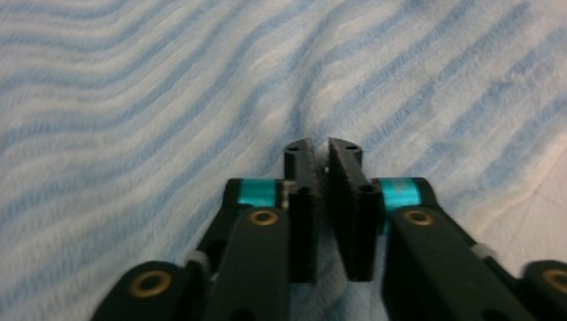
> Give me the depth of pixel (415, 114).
I'd say 0.126 m.
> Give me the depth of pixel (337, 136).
I'd say 0.121 m.
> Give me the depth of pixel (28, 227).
I'd say 0.110 m.
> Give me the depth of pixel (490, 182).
I'd say 0.114 m.
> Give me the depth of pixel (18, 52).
I'd say 0.143 m.
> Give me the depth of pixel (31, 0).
I'd say 0.158 m.
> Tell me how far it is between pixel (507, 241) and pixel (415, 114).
Around 0.054 m, point to point.
